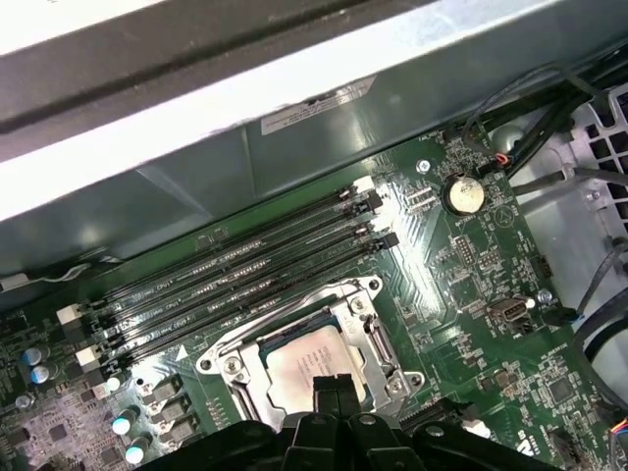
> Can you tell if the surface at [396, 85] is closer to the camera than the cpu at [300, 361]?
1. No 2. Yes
2
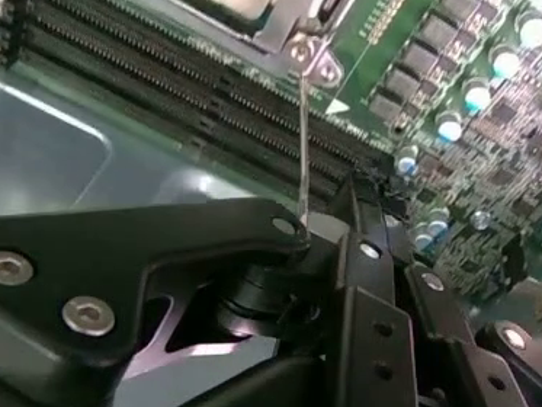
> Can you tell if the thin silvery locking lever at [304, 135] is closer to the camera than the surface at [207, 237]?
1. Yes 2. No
2
